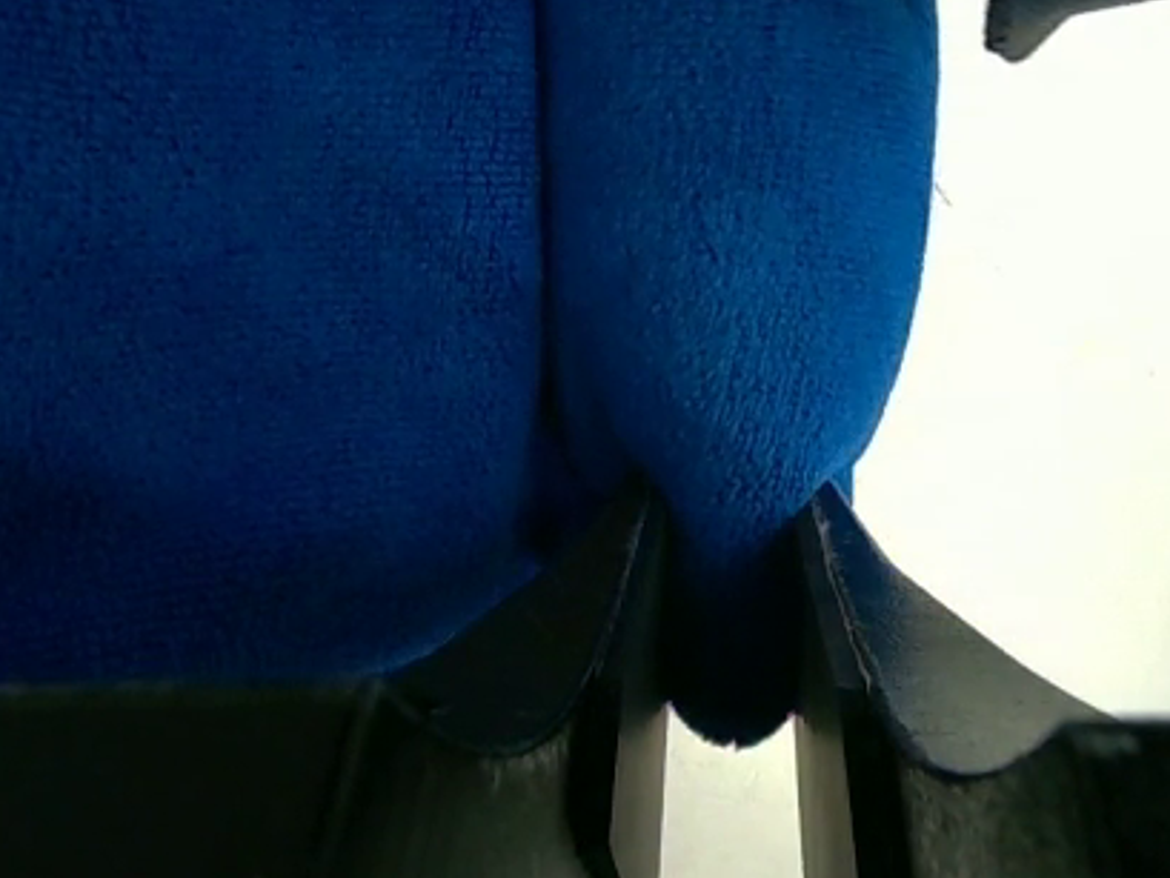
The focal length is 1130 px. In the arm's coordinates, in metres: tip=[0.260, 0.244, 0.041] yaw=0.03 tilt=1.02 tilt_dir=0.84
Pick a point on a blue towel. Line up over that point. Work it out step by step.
Blue towel: at (370, 132)
Going straight down, the gripper lands at: (575, 454)
Offset right in the picture ~ -0.036 m
Offset up in the picture ~ 0.047 m
Picture right, in the arm's axes = (cos(yaw), sin(yaw)) = (cos(0.03), sin(0.03)) = (1.000, 0.030)
Picture up, in the arm's axes = (-sin(yaw), cos(yaw)) = (-0.030, 1.000)
Move = offset right * picture right + offset up * picture up = -0.036 * (1.000, 0.030) + 0.047 * (-0.030, 1.000) = (-0.037, 0.046) m
New position = tip + move = (0.260, 0.244) + (-0.037, 0.046) = (0.223, 0.290) m
Distance to move = sqrt((-0.037)**2 + 0.046**2) = 0.059 m
Already lined up (within 0.02 m)? 0.059 >= 0.02, so no
